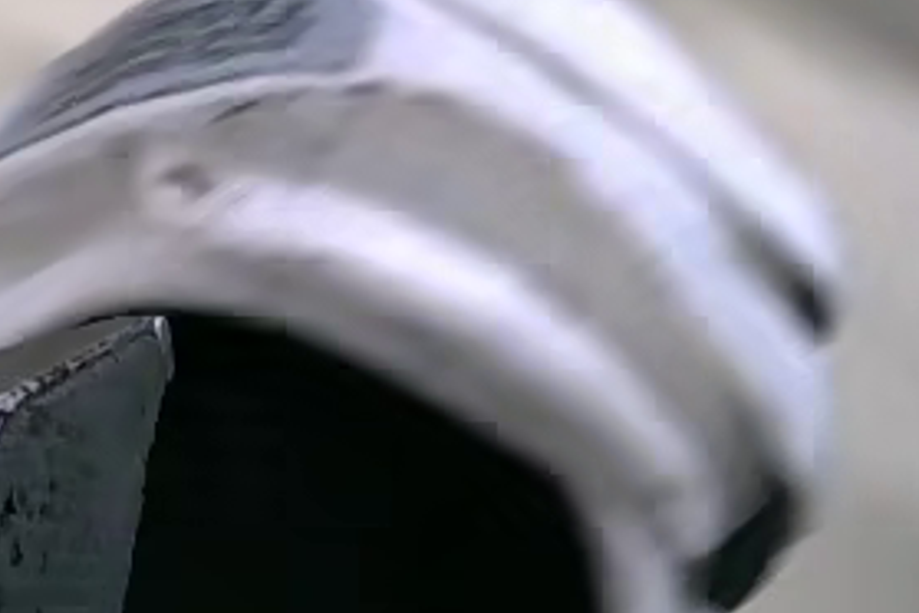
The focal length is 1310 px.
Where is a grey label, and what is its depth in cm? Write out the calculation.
Location: (209, 31)
Endpoints: (39, 84), (368, 0)
Size in pixels = sqrt((368 - 39)^2 + (84 - 0)^2) = 340 px
Physical size ≈ 3.3 cm
Depth = focal length * physical size / size in pixels = 1310 * 3.3 / 340 = 12.7 cm
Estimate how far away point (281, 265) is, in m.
0.108
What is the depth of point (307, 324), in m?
0.110
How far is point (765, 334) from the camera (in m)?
0.125
